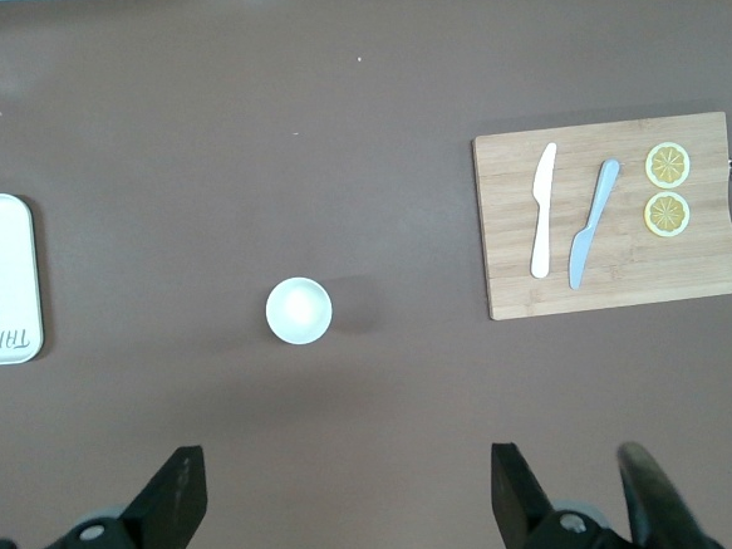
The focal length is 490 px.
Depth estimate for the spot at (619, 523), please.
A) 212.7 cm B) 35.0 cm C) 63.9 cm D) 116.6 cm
C
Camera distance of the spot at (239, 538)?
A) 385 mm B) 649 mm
B
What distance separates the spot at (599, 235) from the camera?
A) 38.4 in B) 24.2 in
B
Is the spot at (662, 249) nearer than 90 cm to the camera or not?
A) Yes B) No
A
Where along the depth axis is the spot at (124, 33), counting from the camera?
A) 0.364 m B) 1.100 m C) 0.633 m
C
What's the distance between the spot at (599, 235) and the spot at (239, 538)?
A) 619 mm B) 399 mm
A
